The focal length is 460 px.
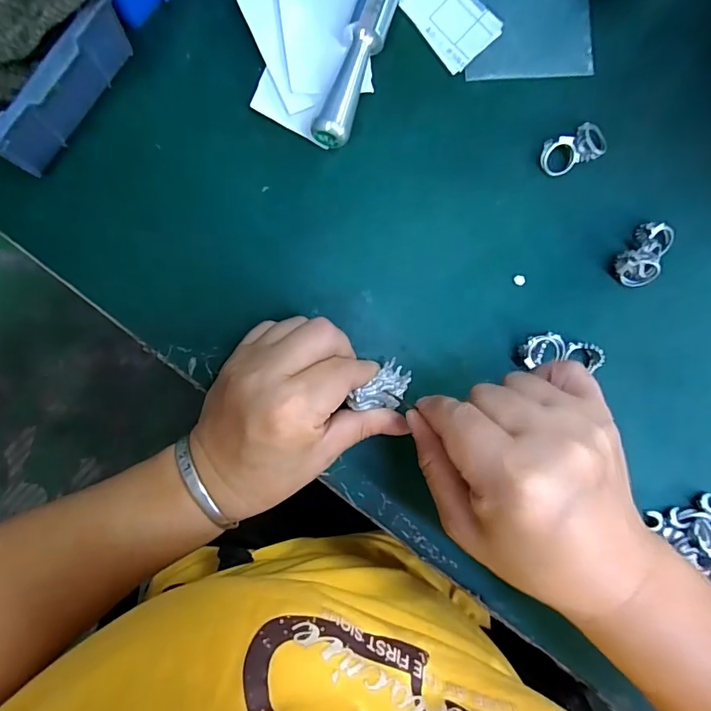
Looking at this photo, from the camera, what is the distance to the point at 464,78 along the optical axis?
0.928ft

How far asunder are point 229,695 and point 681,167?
374 millimetres

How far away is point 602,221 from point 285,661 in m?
0.30

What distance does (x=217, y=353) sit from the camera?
26.6cm

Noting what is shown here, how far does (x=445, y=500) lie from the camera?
0.22 m

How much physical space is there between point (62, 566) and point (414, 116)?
1.008 feet

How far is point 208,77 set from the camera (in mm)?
258

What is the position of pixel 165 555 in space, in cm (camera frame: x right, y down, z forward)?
(-9.6, 10.0, 22.6)

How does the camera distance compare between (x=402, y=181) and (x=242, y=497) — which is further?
(x=402, y=181)

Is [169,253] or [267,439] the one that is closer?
[267,439]

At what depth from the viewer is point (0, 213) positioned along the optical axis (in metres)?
0.24

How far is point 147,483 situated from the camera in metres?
0.23

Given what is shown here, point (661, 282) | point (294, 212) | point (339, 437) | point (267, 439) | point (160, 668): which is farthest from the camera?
point (661, 282)

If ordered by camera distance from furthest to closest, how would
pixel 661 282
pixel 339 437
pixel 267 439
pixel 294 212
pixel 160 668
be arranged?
pixel 661 282, pixel 294 212, pixel 339 437, pixel 267 439, pixel 160 668

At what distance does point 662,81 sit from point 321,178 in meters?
0.23

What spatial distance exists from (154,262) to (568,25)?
28.6 cm

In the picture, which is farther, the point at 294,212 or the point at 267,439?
the point at 294,212

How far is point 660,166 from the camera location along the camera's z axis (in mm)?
308

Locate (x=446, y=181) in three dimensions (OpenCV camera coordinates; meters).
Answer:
(0.054, -0.105, 0.283)

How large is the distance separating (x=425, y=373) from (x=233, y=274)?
0.13 metres

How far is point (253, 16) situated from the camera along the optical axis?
0.824ft

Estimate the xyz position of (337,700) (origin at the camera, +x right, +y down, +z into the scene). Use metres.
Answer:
(-0.007, 0.125, 0.169)

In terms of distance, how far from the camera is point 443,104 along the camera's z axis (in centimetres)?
28.4
